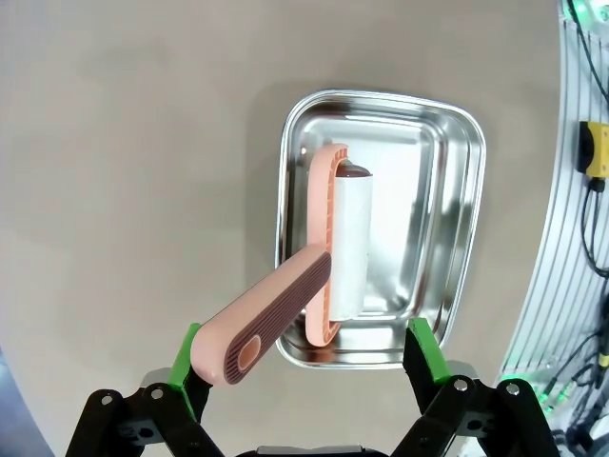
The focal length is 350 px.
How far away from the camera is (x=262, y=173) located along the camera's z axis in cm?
24.8

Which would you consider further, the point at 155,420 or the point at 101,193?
the point at 101,193

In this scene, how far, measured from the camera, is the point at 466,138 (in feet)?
0.659

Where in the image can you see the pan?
[447,219]

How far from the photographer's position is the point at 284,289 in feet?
0.493

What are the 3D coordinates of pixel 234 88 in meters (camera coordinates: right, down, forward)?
(-0.049, -0.104, 0.228)

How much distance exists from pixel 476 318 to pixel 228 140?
268mm

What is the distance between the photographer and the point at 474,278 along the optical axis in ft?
0.919

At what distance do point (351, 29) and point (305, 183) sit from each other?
11.9cm

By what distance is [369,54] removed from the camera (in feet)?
0.735

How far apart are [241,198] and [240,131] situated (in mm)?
49

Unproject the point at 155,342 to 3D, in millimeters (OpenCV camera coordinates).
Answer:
(-136, 100, 288)

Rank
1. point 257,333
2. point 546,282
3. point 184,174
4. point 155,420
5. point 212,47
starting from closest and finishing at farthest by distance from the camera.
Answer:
1. point 155,420
2. point 257,333
3. point 212,47
4. point 184,174
5. point 546,282

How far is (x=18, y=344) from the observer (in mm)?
288

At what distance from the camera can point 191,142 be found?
238 millimetres

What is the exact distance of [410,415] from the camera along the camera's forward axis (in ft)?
1.076

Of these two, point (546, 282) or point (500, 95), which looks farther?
point (546, 282)

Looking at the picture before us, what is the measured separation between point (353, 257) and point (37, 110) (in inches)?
11.29
